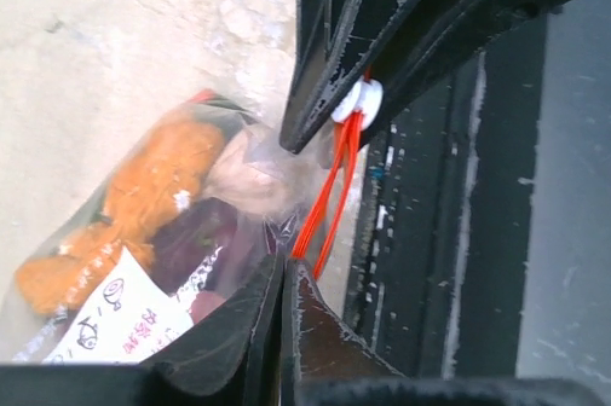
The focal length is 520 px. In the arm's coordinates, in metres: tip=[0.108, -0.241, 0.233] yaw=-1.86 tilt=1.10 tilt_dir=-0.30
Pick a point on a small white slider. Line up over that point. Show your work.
Small white slider: pixel (356, 104)
Going straight down, the gripper lands at: (290, 298)
Gap right in the picture ≈ 0.019 m
Gap up in the picture ≈ 0.044 m
Picture right, in the arm's axes = (cos(yaw), sin(yaw)) = (cos(-1.86), sin(-1.86)) = (-0.285, -0.958)
Picture up, in the arm's axes = (-sin(yaw), cos(yaw)) = (0.958, -0.285)
Move = gap right × picture right + gap up × picture up = 0.019 × (-0.285, -0.958) + 0.044 × (0.958, -0.285) = (0.037, -0.031) m
Goal = tip + move = (0.108, -0.241) + (0.037, -0.031) = (0.145, -0.272) m
Distance to move = √(0.037² + (-0.031)²) = 0.048 m
Already lined up (within 0.02 m)? 0.048 ≥ 0.02, so no
